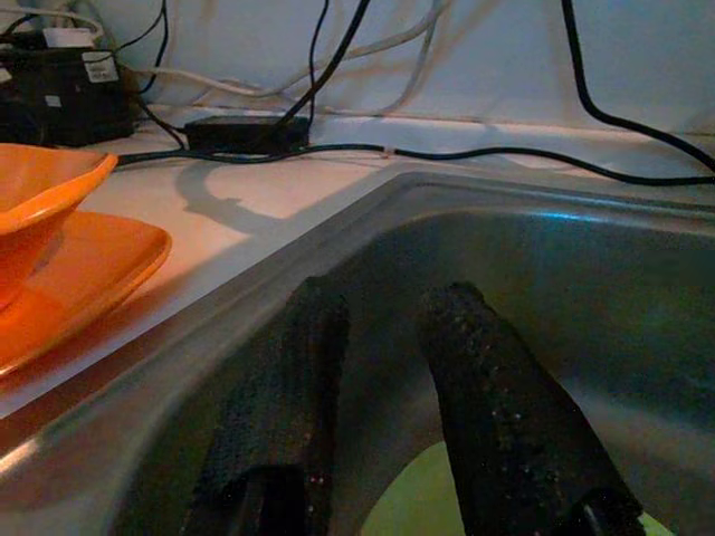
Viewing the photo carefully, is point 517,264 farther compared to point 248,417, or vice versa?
point 517,264

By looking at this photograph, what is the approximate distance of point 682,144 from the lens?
12.43 inches

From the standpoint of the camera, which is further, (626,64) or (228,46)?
(228,46)

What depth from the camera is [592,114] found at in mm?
304

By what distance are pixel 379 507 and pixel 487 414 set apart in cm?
24.6

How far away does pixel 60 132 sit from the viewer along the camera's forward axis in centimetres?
51.8

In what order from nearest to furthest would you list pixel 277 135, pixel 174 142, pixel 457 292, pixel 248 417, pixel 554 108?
pixel 248 417
pixel 457 292
pixel 554 108
pixel 277 135
pixel 174 142

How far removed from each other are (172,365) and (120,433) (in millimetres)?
33

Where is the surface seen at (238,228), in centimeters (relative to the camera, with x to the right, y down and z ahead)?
(-8.0, -2.5, 30.1)

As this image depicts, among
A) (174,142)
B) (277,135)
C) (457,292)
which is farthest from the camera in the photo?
(174,142)

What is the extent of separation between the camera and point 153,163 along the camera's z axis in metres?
0.455

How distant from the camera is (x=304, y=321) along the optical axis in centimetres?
8.1

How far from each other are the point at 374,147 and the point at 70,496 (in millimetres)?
365

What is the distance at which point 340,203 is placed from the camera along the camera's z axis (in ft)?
1.104

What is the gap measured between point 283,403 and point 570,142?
0.379 m

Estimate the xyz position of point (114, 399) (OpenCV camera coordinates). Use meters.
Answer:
(-0.085, 0.047, 0.156)

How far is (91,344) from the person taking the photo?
0.186 m

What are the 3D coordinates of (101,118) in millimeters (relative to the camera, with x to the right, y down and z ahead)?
(-315, -180, 543)

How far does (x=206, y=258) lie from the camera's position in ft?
0.854

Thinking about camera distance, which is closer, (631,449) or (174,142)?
(631,449)

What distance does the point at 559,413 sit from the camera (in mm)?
62

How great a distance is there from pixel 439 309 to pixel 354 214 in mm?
227

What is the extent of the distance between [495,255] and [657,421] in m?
0.170
